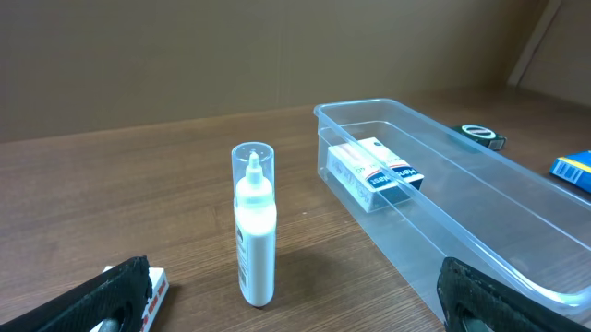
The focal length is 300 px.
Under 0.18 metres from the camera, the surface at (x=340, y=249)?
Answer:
no
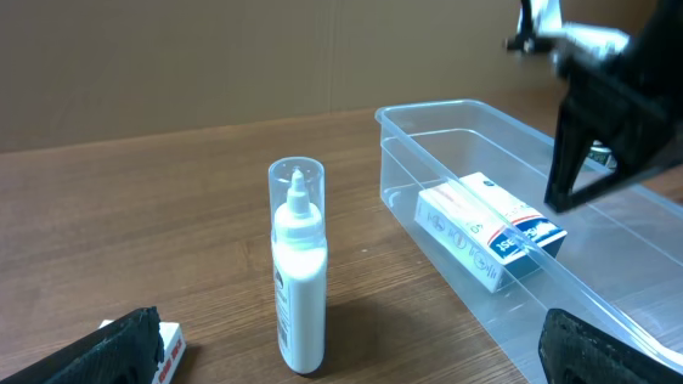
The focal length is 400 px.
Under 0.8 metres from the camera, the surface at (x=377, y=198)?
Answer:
yes
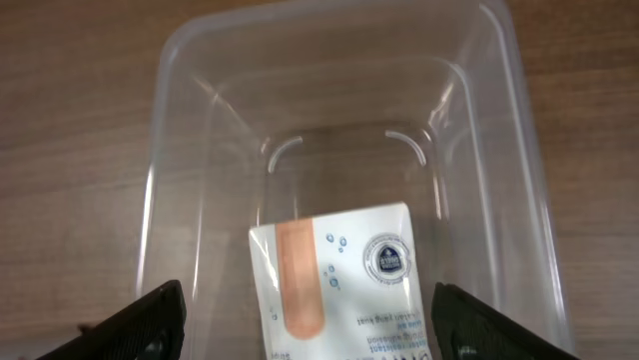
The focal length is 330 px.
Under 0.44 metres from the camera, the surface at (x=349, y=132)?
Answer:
yes
